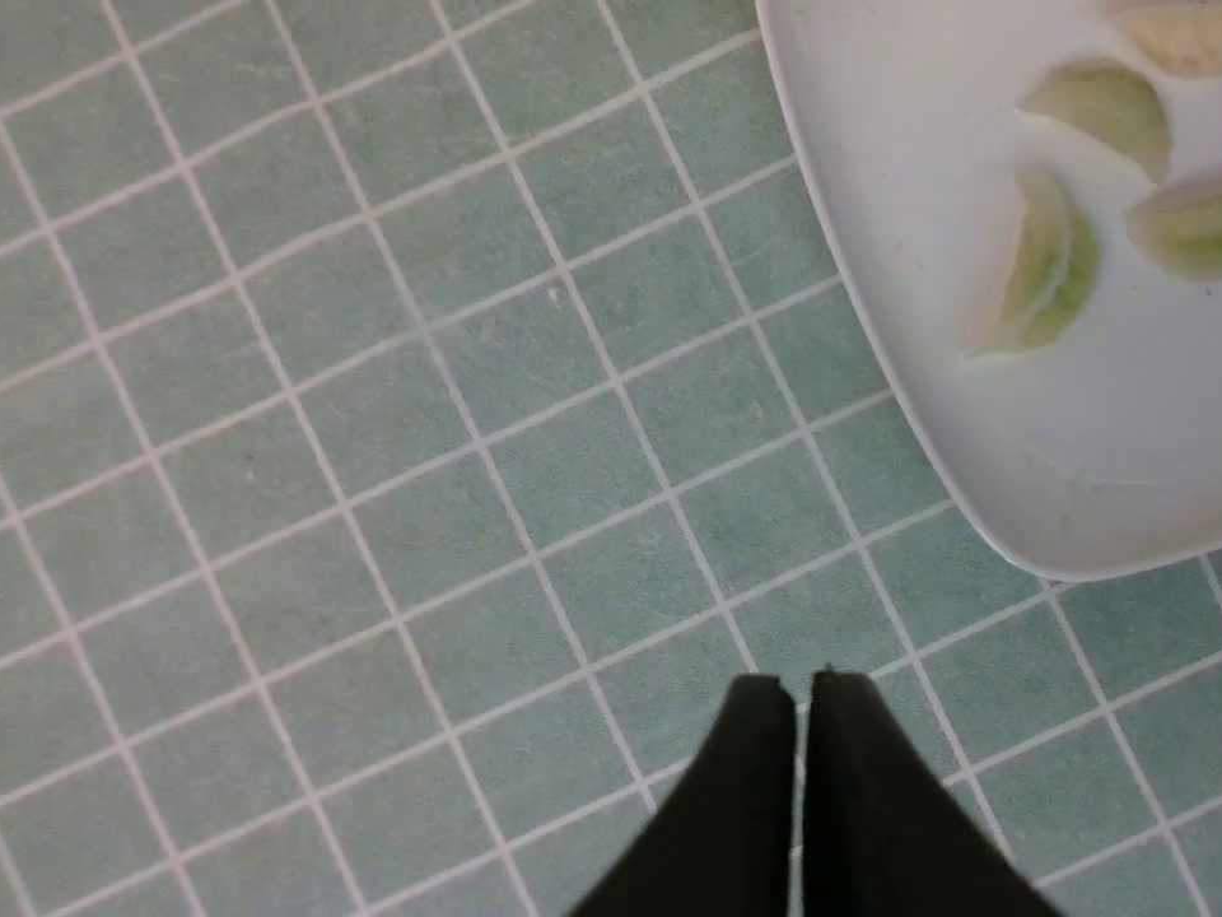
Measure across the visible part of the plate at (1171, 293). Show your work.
Real size ≈ 15.0 cm
Edges: (1171, 79), (1171, 561)
Apparent size = 561 - 79 = 482 px
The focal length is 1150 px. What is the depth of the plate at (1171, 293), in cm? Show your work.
Depth = focal length × real size / apparent size = 1150 × 15.0 / 482 = 35.8 cm
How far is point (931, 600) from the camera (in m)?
0.361
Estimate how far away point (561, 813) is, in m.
0.359
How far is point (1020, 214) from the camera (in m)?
0.360
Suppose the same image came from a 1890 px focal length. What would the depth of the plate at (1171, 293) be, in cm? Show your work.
Depth = focal length × real size / apparent size = 1890 × 15.0 / 482 = 58.8 cm
